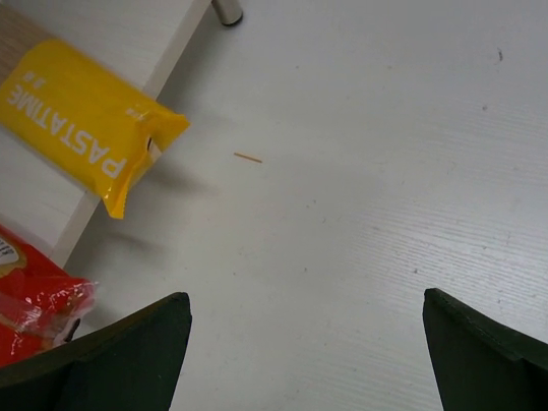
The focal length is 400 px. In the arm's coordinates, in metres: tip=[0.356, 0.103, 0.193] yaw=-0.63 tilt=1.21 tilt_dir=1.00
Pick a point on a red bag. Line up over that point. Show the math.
Red bag: at (41, 302)
Going straight down, the gripper lands at: (350, 342)
Offset right in the picture: about -0.180 m
Offset up in the picture: about 0.018 m
Picture right, in the arm's axes = (cos(yaw), sin(yaw)) = (cos(-0.63), sin(-0.63)) = (0.808, -0.589)
Picture up, in the arm's axes = (-sin(yaw), cos(yaw)) = (0.589, 0.808)
Move = offset right * picture right + offset up * picture up = -0.180 * (0.808, -0.589) + 0.018 * (0.589, 0.808) = (-0.135, 0.121) m
Goal = tip + move = (0.356, 0.103) + (-0.135, 0.121) = (0.221, 0.224) m
Distance to move = sqrt((-0.135)^2 + 0.121^2) = 0.181 m
Lined up before moving (within 0.02 m)? 0.181 >= 0.02, so no
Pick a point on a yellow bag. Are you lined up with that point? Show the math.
Yellow bag: at (81, 116)
Going straight down, the gripper lands at: (350, 342)
Offset right in the picture: about -0.171 m
Offset up in the picture: about 0.146 m
Picture right, in the arm's axes = (cos(yaw), sin(yaw)) = (cos(-0.63), sin(-0.63)) = (0.808, -0.589)
Picture up, in the arm's axes = (-sin(yaw), cos(yaw)) = (0.589, 0.808)
Move = offset right * picture right + offset up * picture up = -0.171 * (0.808, -0.589) + 0.146 * (0.589, 0.808) = (-0.052, 0.219) m
Goal = tip + move = (0.356, 0.103) + (-0.052, 0.219) = (0.304, 0.322) m
Distance to move = sqrt((-0.052)^2 + 0.219^2) = 0.225 m
Lined up (within 0.02 m)? 0.225 >= 0.02, so no
